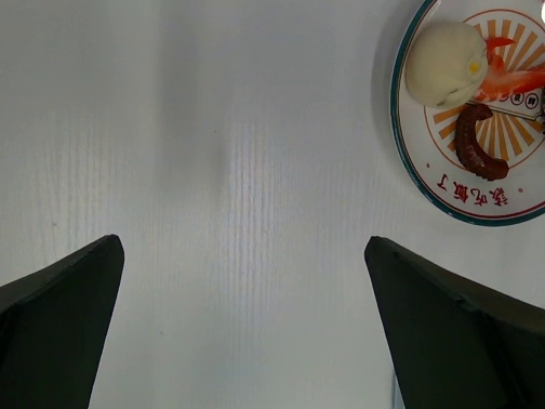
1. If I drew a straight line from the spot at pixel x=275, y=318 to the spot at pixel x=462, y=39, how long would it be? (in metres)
roughly 0.234 m
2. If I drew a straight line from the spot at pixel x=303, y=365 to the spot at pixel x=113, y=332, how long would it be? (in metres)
roughly 0.149 m
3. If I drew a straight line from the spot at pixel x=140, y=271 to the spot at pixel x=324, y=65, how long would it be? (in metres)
roughly 0.194 m
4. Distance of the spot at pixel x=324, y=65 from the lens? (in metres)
0.296 m.
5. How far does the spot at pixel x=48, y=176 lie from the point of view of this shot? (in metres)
0.265 m.
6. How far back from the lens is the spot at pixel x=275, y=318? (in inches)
The depth is 12.8 in.
